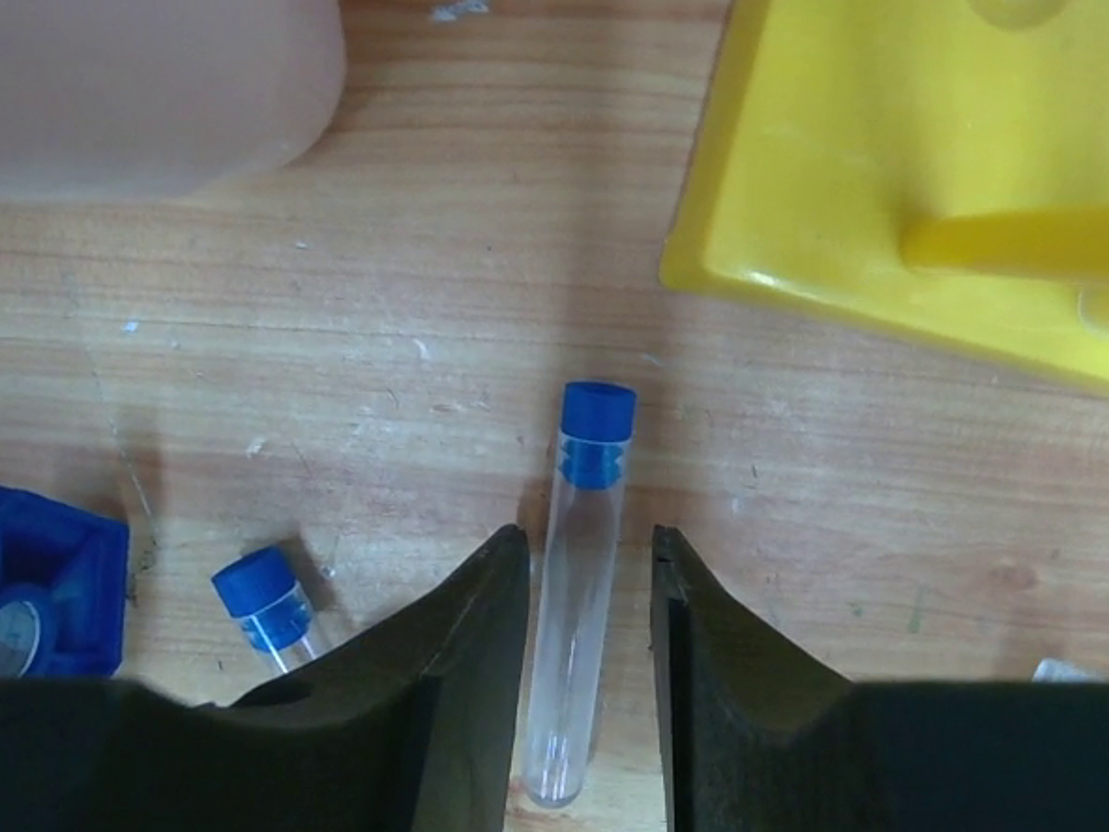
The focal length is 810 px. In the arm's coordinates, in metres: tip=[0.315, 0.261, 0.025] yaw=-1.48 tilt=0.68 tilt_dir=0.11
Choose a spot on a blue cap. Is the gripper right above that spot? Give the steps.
Blue cap: at (598, 403)
Where the gripper would land: (589, 550)
Error right in the picture ≈ 0.002 m
Error up in the picture ≈ 0.028 m
Picture right, in the arm's axes = (cos(yaw), sin(yaw)) = (cos(-1.48), sin(-1.48)) = (0.091, -0.996)
Picture up, in the arm's axes = (-sin(yaw), cos(yaw)) = (0.996, 0.091)
Move = error right * picture right + error up * picture up = 0.002 * (0.091, -0.996) + 0.028 * (0.996, 0.091) = (0.028, 0.001) m
Goal = tip + move = (0.315, 0.261) + (0.028, 0.001) = (0.343, 0.262) m
Distance to move = sqrt(0.028^2 + 0.001^2) = 0.028 m
Lined up (within 0.02 m)? 0.028 >= 0.02, so no
